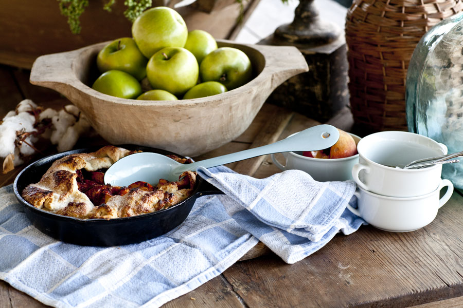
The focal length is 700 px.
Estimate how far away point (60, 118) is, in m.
1.211
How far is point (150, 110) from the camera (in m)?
1.041
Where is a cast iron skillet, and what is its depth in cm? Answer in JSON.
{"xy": [105, 226], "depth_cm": 90.9}
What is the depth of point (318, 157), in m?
1.073
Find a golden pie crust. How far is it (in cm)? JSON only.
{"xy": [114, 198], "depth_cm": 94.5}
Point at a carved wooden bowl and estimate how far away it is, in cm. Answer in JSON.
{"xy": [170, 114], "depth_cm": 105.0}
